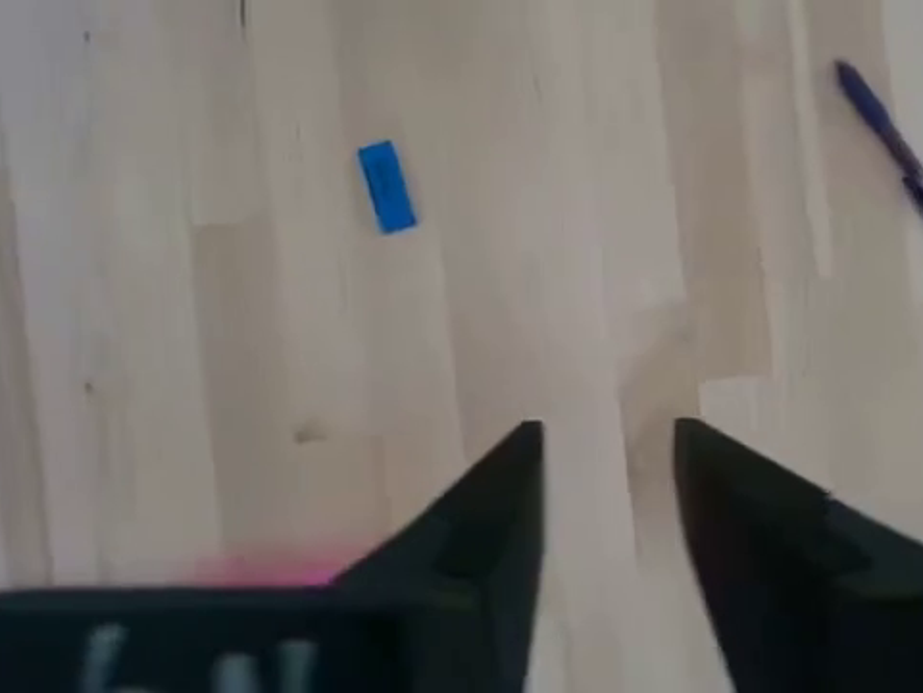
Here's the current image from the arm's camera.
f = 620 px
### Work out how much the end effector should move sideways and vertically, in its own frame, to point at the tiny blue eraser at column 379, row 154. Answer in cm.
10.8 cm to the left, then 3.2 cm up.

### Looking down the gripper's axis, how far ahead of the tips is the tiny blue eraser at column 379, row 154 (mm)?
276 mm.

